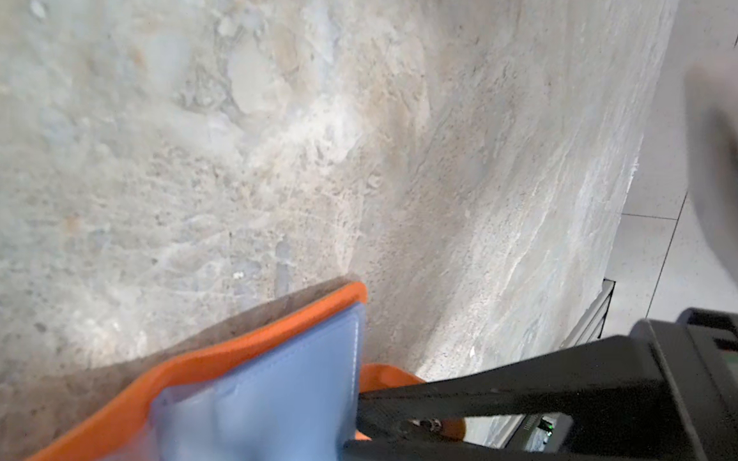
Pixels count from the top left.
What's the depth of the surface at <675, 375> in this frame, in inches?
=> About 4.7 inches.
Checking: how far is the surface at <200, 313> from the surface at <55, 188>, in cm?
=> About 3.6 centimetres.
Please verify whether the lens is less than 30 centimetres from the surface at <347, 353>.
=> Yes.
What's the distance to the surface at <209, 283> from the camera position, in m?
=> About 0.085 metres.
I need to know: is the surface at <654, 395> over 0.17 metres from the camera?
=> No.
